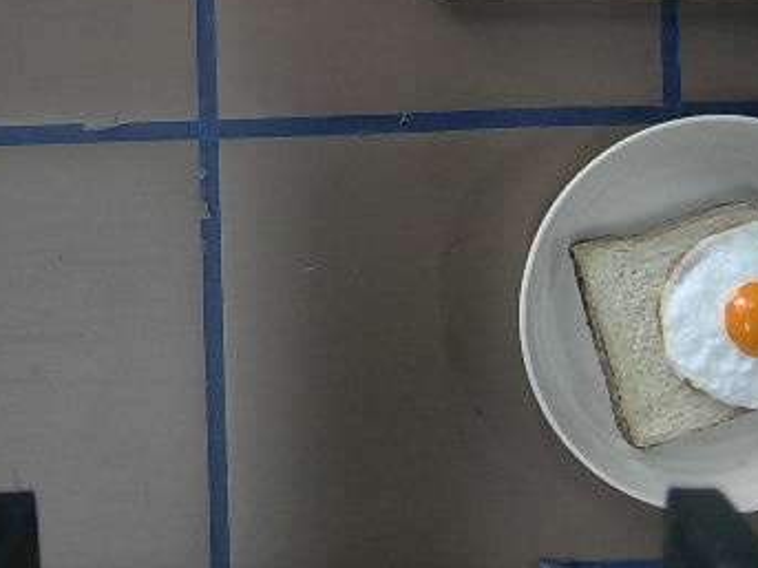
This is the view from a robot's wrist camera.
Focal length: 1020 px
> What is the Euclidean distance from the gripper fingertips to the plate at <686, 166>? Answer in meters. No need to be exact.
0.42 meters
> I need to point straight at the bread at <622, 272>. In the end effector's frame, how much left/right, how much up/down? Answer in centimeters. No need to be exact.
right 16 centimeters and down 4 centimeters
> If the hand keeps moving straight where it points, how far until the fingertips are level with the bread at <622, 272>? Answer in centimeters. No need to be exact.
35 centimeters
